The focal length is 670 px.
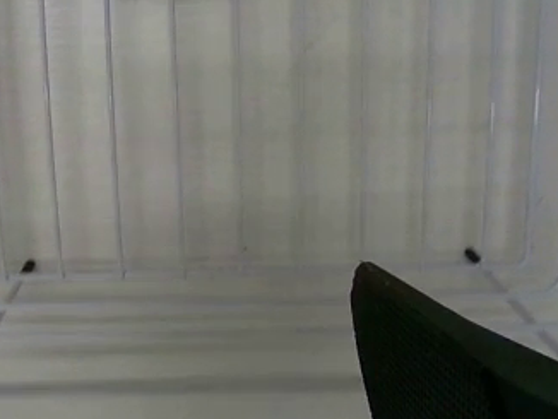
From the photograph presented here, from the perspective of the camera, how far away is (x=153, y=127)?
1.127ft

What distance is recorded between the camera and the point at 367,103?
353mm

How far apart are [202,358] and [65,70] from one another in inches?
6.77

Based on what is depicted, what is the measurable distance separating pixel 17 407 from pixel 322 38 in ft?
0.86

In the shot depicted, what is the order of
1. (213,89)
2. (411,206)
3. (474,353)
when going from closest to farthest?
(474,353) < (213,89) < (411,206)

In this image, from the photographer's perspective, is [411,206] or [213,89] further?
[411,206]

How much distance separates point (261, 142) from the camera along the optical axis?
35.1cm

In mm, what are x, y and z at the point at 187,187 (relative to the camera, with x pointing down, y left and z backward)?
(-12, 49, -351)

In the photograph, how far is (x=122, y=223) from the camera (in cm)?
35.1

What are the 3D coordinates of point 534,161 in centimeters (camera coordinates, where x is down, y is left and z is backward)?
(-2.5, -13.0, -36.4)

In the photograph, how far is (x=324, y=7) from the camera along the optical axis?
0.34m

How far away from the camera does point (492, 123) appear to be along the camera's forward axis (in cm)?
35.8

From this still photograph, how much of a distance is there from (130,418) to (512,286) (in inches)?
8.74

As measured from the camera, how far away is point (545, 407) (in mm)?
76

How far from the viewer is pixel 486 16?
13.79 inches

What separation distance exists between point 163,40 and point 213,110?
44 mm

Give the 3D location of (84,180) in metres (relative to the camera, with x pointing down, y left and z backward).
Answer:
(-0.015, 0.103, -0.345)

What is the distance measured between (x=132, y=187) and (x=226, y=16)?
0.10m

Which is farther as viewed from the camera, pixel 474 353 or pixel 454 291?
pixel 454 291

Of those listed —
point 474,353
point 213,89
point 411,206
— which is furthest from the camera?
point 411,206

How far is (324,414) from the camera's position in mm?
384

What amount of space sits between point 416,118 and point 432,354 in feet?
0.87

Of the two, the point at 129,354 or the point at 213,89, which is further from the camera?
the point at 129,354
